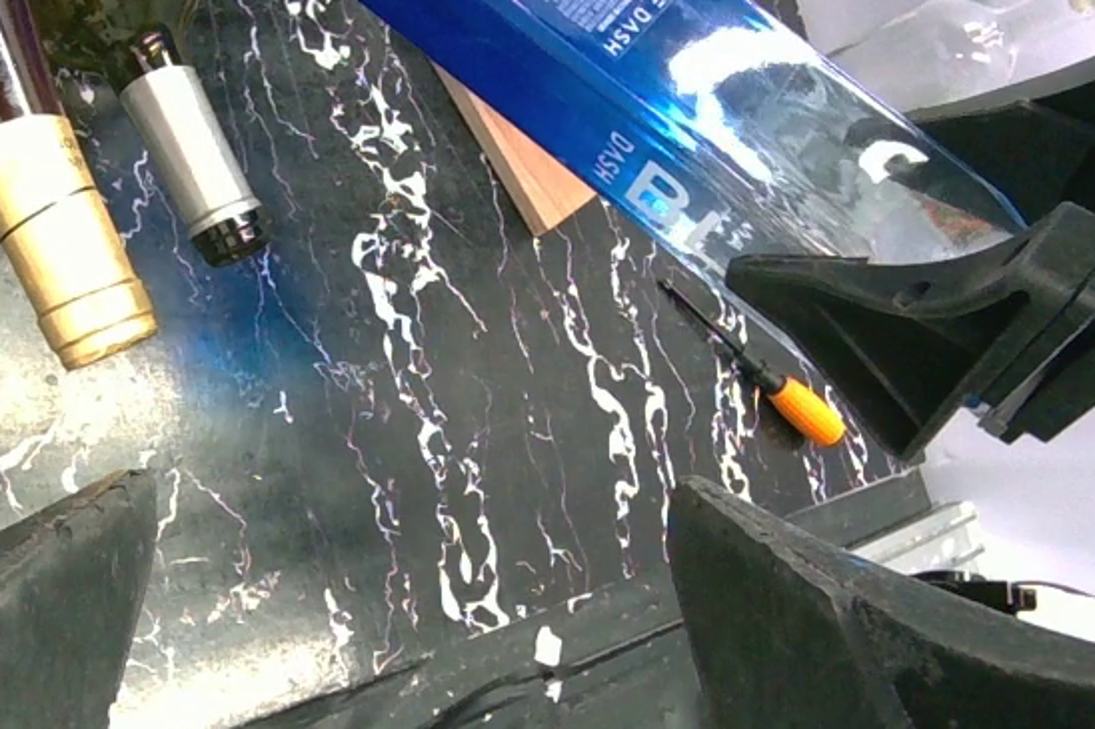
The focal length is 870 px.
<question>A pointer held at the blue bottle at pixel (558, 4) should indicate the gold foil cap at pixel (22, 162). Which way in the image does it aim horizontally, right or left?
1: left
2: right</question>
<answer>1</answer>
<question>Which direction, right or left, is a sideways-moving arm going if it passes over the gold foil cap at pixel (22, 162) before the blue bottle at pixel (558, 4)?
1: right
2: left</question>
<answer>1</answer>
<question>If the robot collected items in top-down order as shown in the photo, which of the blue bottle at pixel (558, 4) or the gold foil cap at pixel (22, 162) would be collected earlier?
1: the gold foil cap
2: the blue bottle</question>
<answer>2</answer>
